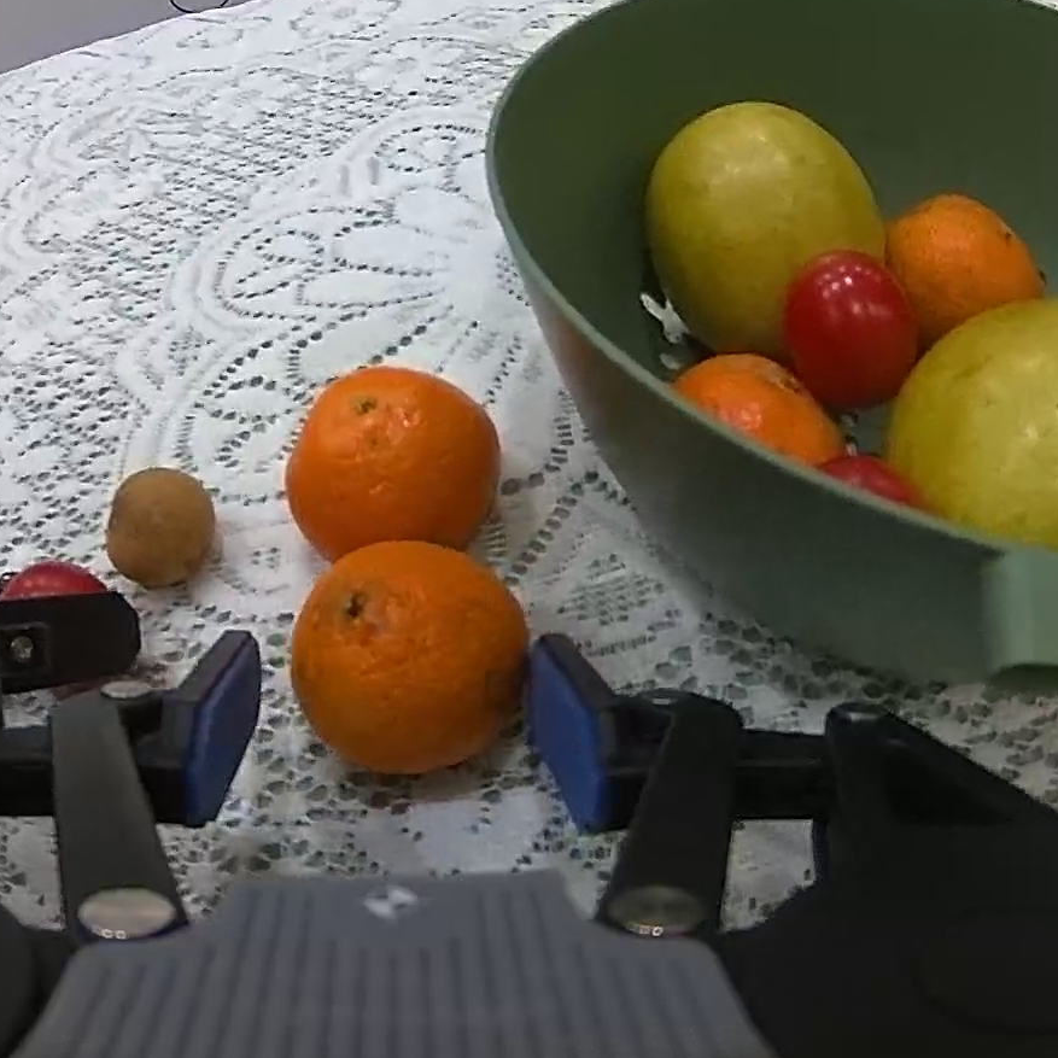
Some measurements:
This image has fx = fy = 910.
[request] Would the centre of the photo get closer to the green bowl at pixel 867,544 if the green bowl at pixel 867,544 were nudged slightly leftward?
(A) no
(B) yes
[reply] B
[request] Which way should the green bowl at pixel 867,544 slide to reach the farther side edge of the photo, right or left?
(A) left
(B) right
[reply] A
